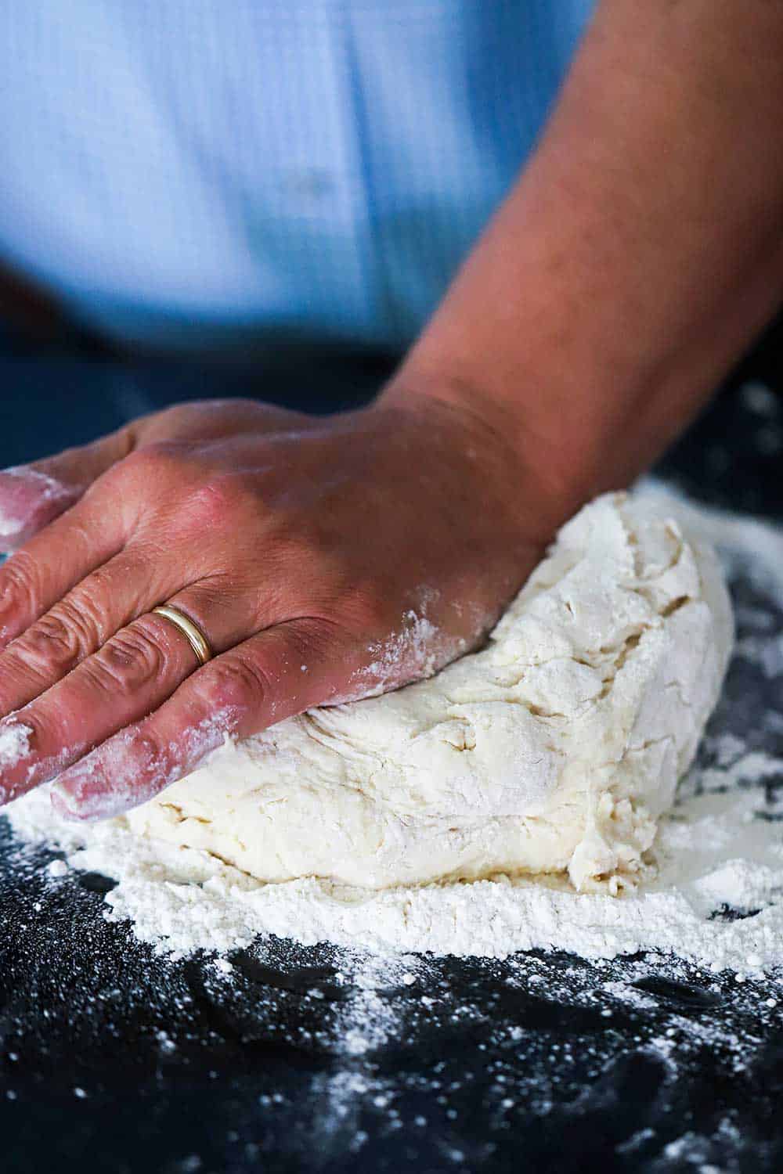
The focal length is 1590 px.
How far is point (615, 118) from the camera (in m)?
0.458
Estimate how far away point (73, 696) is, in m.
0.357
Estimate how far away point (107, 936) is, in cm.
37.6
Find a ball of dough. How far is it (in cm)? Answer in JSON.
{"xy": [492, 734], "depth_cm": 39.0}
